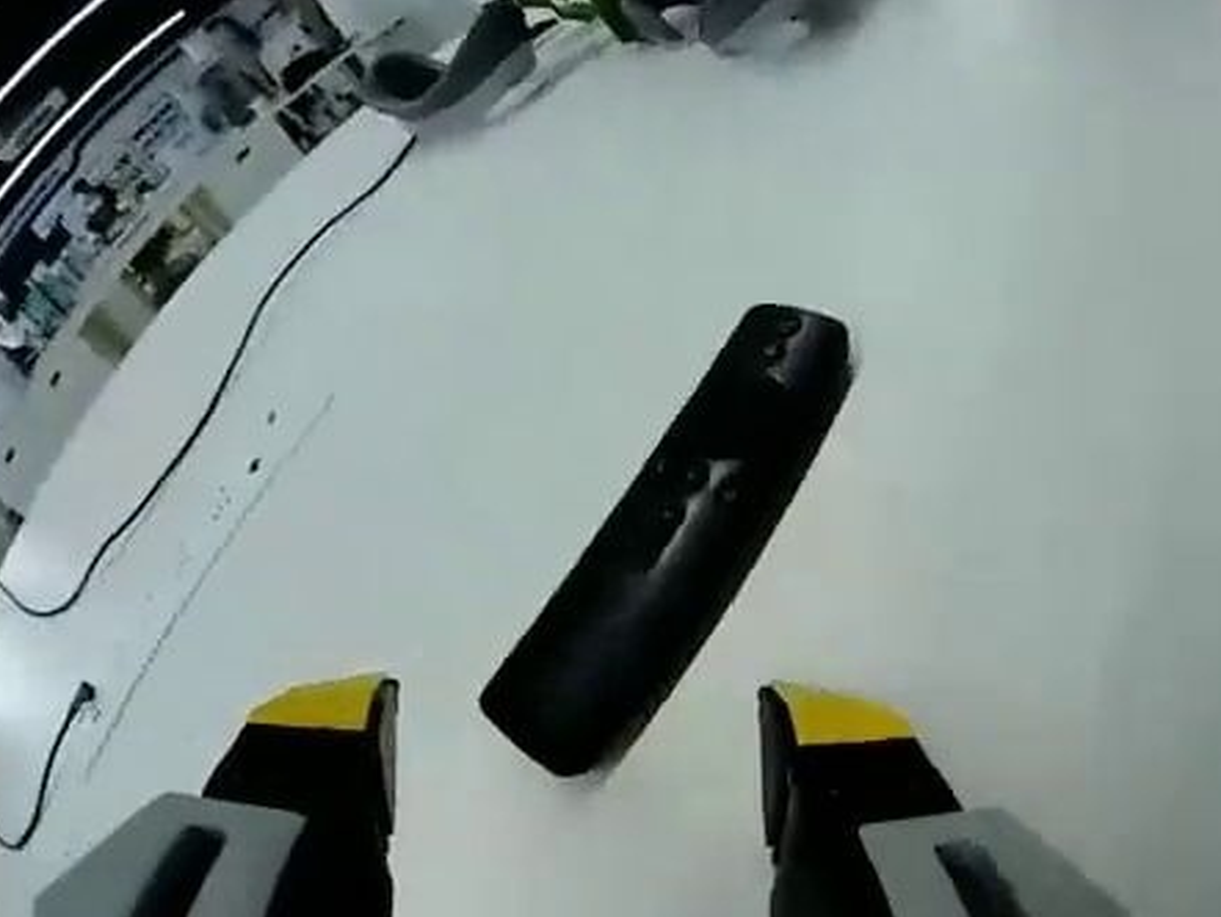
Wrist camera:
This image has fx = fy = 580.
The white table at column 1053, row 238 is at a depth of 6.2 inches.
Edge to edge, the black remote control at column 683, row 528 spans 1.6 inches.
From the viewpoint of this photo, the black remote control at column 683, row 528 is 5.8 inches away.
